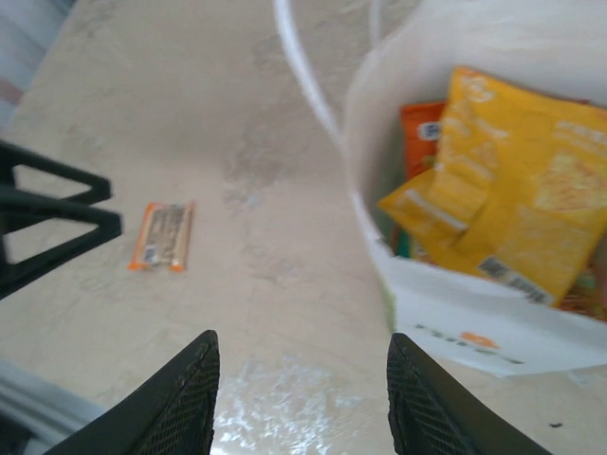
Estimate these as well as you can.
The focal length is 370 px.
3D distance between the point at (576, 52) and the point at (262, 113) (cm): 39.4
the point at (224, 83) camera range (cm): 58.7
real distance the point at (594, 141) to the point at (224, 83) (cm): 49.5
